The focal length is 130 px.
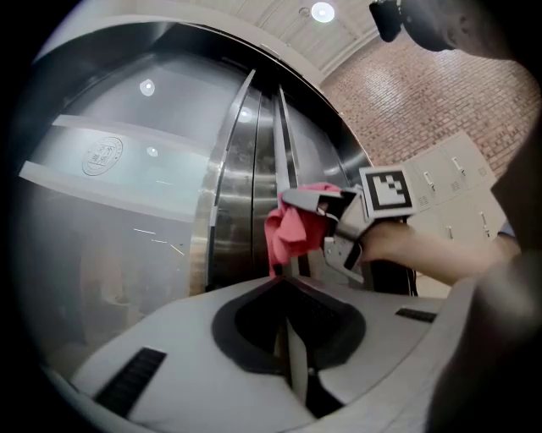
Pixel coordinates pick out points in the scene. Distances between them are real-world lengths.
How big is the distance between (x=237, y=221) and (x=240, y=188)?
3.80 inches

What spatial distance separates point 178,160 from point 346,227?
0.391 m

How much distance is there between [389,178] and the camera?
0.379 ft

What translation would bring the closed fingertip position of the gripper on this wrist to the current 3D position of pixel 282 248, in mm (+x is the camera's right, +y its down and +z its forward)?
(2, -6, 69)

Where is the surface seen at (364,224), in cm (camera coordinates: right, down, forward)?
(9.9, 1.1, 12.4)

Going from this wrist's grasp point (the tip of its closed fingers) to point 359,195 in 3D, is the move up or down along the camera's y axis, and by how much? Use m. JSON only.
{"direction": "up", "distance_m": 0.076}

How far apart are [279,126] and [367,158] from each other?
2.662 feet

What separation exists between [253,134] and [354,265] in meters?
0.520

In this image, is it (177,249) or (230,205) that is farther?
(230,205)

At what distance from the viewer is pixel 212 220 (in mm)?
267

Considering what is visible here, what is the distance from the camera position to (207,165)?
31.3cm

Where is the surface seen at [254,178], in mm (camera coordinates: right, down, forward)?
(-62, -112, 374)

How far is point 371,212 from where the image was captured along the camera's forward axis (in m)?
0.118

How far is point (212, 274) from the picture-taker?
231 mm

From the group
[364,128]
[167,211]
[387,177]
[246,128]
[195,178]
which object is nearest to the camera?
[387,177]

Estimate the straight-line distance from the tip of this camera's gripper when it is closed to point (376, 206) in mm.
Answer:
119

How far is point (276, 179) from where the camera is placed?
43.0 cm

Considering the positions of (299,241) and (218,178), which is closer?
(299,241)

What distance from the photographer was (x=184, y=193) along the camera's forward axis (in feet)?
0.848

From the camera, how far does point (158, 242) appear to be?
20.0 centimetres

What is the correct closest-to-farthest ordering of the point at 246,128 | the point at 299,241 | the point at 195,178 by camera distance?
the point at 299,241 < the point at 195,178 < the point at 246,128

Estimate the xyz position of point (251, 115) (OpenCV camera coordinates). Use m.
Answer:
(-0.108, -0.447, 0.480)

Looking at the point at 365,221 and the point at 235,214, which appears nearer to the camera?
the point at 365,221

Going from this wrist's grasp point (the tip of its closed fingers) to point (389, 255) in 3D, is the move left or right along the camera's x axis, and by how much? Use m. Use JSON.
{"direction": "right", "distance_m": 0.136}

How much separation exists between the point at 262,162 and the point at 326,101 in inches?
48.33

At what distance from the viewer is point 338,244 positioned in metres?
0.154

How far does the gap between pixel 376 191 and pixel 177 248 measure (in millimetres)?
341
